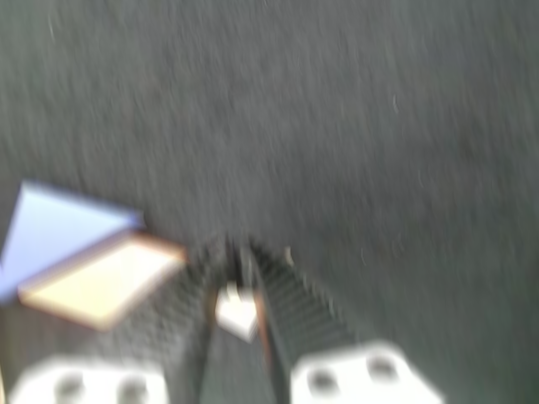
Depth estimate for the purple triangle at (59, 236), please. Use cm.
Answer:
Maybe 15.0 centimeters.
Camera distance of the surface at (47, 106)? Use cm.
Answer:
I'd estimate 16.0 centimeters.
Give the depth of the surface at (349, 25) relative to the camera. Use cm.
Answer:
Approximately 15.5 centimeters.
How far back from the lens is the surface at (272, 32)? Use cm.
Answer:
Looks like 15.6 centimeters.
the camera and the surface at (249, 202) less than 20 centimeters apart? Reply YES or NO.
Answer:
YES
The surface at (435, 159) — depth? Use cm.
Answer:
Somewhere near 15.2 centimeters.
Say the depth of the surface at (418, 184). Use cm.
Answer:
The surface at (418, 184) sits about 15.3 centimeters away.
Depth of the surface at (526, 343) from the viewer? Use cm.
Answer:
Roughly 15.0 centimeters.
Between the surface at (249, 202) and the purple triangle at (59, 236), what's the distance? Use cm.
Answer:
The distance is about 7.5 centimeters.
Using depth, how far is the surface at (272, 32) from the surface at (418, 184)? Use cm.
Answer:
Roughly 8.5 centimeters in a straight line.
